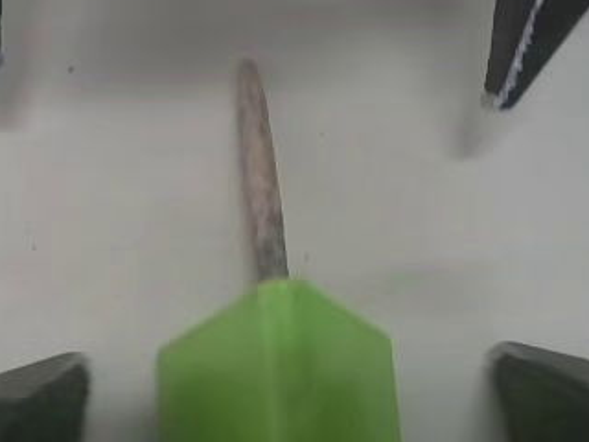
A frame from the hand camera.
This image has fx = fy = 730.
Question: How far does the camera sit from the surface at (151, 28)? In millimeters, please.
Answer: I'd estimate 125 mm.

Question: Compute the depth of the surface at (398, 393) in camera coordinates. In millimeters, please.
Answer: It's roughly 99 mm from the lens.

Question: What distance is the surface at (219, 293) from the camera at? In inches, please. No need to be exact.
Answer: Roughly 4 in from the viewpoint.

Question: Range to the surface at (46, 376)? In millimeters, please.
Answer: Maybe 74 mm.

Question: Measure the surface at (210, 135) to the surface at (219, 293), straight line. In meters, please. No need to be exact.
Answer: Just about 0.03 m.

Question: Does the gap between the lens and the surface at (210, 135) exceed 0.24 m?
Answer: no

